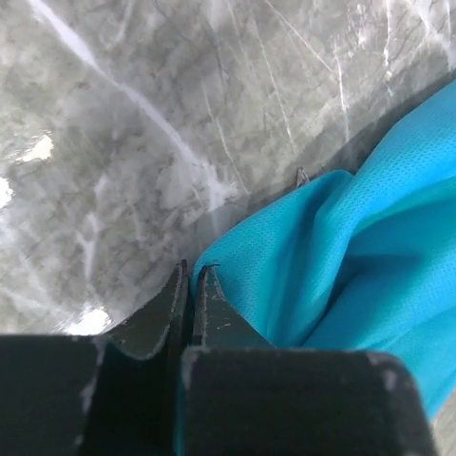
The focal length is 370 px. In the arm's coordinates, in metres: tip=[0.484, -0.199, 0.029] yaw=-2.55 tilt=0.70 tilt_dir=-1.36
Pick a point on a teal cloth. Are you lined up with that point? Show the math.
Teal cloth: pixel (391, 258)
Going straight down, the gripper lands at: (190, 264)
Error right in the image ≈ 0.081 m
Error up in the image ≈ 0.004 m
Image right, in the arm's axes = (cos(yaw), sin(yaw)) = (cos(-2.55), sin(-2.55)) = (-0.830, -0.558)
Image up, in the arm's axes = (-sin(yaw), cos(yaw)) = (0.558, -0.830)
Move = error right * image right + error up * image up = 0.081 * (-0.830, -0.558) + 0.004 * (0.558, -0.830) = (-0.065, -0.049) m
New position = tip + move = (0.484, -0.199) + (-0.065, -0.049) = (0.419, -0.248) m
Distance to move = sqrt((-0.065)^2 + (-0.049)^2) = 0.081 m
Lined up (within 0.02 m)? 0.081 >= 0.02, so no
